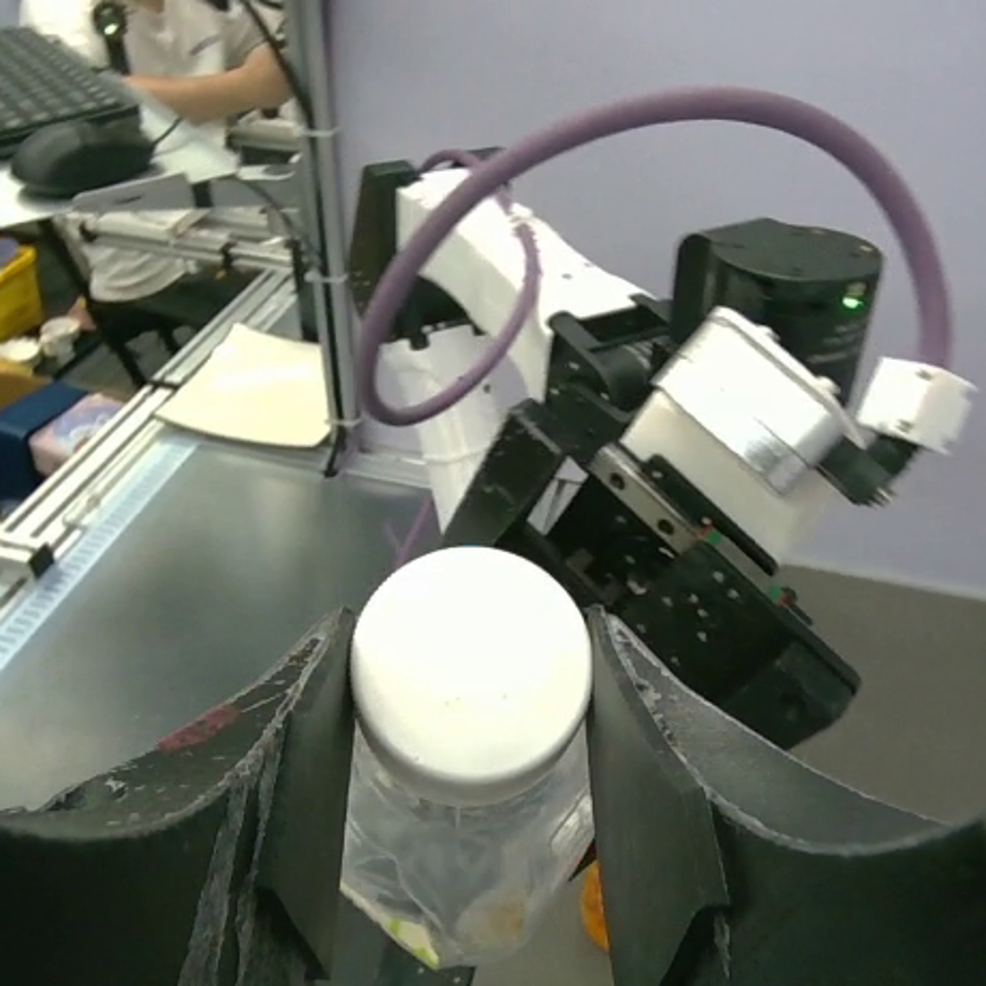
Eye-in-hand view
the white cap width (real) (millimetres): 36
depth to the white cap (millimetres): 130
